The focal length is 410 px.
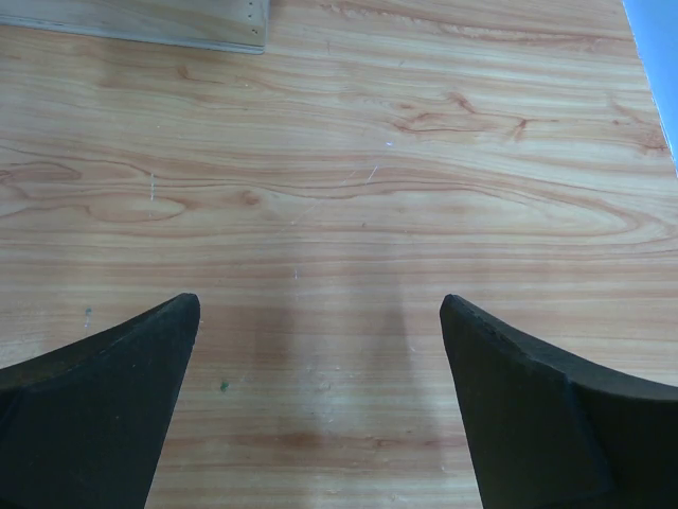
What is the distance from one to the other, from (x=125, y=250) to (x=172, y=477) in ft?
0.322

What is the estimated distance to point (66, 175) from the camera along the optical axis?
19.4cm

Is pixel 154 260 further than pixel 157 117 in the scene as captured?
No

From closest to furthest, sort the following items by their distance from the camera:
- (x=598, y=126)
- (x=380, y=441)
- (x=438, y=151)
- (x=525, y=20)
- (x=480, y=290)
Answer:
(x=380, y=441) → (x=480, y=290) → (x=438, y=151) → (x=598, y=126) → (x=525, y=20)

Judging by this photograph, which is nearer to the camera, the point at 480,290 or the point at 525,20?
the point at 480,290

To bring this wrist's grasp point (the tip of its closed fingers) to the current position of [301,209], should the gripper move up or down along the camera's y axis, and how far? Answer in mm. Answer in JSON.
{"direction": "up", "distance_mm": 41}

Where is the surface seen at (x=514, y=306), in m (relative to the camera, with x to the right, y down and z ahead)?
(0.091, 0.028, 0.209)

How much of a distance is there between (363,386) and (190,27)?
204 mm

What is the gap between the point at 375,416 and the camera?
0.180 metres

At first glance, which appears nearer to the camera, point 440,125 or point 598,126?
point 440,125

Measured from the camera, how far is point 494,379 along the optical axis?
10.3 centimetres

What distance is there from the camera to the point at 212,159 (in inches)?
8.21

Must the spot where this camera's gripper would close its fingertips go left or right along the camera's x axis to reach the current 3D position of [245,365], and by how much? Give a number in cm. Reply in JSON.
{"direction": "left", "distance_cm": 3.3}

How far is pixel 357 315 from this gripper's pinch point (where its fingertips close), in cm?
4.9

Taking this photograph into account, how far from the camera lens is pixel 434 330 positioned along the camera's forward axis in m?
0.198

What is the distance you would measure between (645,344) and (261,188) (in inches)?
8.49

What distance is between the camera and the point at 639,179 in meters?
0.250

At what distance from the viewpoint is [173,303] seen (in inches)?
5.20

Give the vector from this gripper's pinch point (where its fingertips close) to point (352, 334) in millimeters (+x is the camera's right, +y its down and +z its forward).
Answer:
(14, 19, 42)

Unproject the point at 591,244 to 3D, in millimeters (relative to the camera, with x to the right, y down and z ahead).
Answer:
(143, -4, 229)

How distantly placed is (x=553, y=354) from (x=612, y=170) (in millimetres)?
212

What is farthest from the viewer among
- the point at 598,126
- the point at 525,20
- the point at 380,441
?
the point at 525,20

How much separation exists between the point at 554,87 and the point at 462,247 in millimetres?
138

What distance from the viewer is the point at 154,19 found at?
0.213 metres

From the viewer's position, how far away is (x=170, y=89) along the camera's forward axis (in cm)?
21.8

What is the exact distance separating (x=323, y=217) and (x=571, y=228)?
14.0cm

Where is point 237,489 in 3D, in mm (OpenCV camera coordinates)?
(-39, 94, 162)
